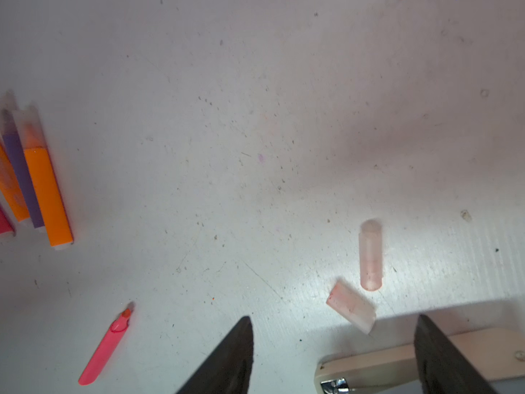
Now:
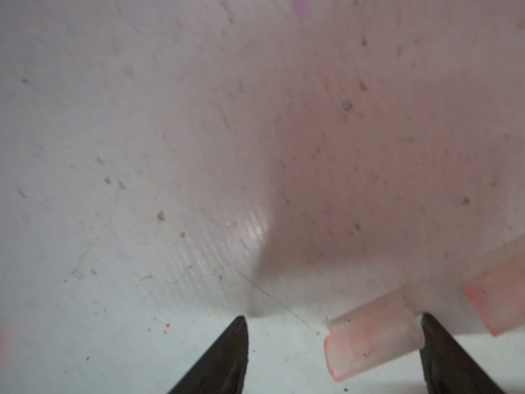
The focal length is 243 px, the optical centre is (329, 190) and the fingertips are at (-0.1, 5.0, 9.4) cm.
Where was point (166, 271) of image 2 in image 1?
[215, 265]
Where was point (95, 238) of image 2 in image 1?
[189, 250]
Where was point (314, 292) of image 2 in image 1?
[277, 272]
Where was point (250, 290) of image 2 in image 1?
[250, 273]
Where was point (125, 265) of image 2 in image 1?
[199, 263]
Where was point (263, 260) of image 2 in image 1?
[254, 256]
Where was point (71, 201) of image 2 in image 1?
[183, 233]
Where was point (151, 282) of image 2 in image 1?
[208, 272]
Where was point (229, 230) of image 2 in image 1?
[241, 242]
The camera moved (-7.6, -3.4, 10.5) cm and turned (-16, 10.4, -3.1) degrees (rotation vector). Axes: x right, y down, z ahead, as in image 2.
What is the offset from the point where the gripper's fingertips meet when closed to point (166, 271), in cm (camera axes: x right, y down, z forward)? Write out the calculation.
Match in image 1: (215, 265)
Lens distortion: small
Without the rotation = (215, 265) rotated by (16, -10.4, 3.1) degrees = (160, 191)
Shift in y = 191 - 271 = -80 px
Pixels from centre = 191 - 190 = 1 px
Depth = (focal length * move down - pixels from centre * move ahead) / shift = (243 * (-3.4) - 1 * 10.5) / (-80) = (-826.2 - 10.5) / (-80) = -836.7 / (-80) = 10.5 cm
Right of the camera: about -7.0 cm
Down from the camera: about 3.2 cm
From the fingertips = (right, down, depth) - fingertips = (-7.0, 3.2, 10.5) - (-0.1, 5.0, 9.4) = (-6.9, -1.8, 1.1) cm
Between the fingers? no
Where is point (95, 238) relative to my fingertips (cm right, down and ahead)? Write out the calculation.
Match in image 1: (189, 250)
Lens distortion: small, but non-square pixels can throw off triangulation
Depth: about 9.4 cm
Right of the camera: about -9.0 cm
Down from the camera: about 1.7 cm
From the fingertips = (right, down, depth) - fingertips = (-9.0, 1.7, 9.4) - (-0.1, 5.0, 9.4) = (-8.9, -3.3, 0.0) cm
Between the fingers? no
